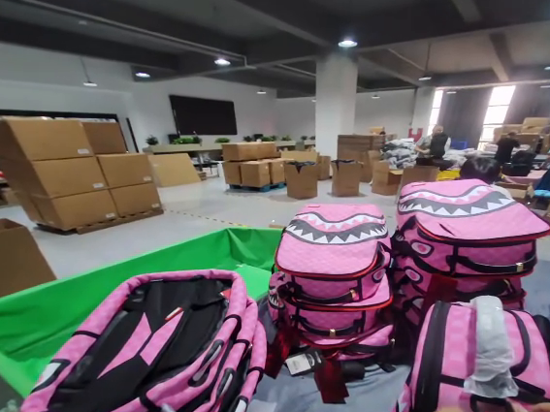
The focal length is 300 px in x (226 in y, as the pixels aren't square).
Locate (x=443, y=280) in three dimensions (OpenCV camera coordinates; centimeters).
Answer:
(41.7, 24.4, 68.3)

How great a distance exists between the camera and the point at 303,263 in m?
0.81

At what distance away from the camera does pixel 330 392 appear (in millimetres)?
627

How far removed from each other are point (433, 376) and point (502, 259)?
0.49m

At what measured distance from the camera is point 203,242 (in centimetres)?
265.7

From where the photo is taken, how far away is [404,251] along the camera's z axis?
920 millimetres

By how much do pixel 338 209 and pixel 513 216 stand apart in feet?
1.69

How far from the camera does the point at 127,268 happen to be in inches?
91.78

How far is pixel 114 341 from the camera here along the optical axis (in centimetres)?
65.7

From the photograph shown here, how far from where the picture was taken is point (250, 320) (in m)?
0.74

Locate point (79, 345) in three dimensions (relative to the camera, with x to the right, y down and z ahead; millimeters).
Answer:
(-420, 404, 654)

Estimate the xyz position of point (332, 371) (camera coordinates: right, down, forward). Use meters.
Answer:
(0.139, 0.546, 0.668)

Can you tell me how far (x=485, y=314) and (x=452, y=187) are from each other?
2.430ft

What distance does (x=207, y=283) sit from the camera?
813mm

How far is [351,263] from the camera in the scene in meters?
0.80
